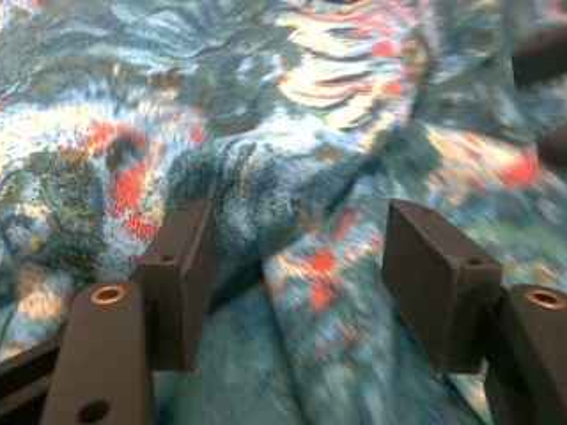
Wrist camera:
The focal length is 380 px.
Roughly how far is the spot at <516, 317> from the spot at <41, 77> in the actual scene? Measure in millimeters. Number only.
170
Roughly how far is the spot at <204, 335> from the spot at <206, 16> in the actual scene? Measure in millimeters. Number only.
152
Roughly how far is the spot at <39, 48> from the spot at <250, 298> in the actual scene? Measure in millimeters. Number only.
137
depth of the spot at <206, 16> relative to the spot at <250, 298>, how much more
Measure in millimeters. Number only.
74
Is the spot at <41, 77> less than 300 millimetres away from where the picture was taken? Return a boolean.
True
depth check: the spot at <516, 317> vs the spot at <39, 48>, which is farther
spot at <39, 48>
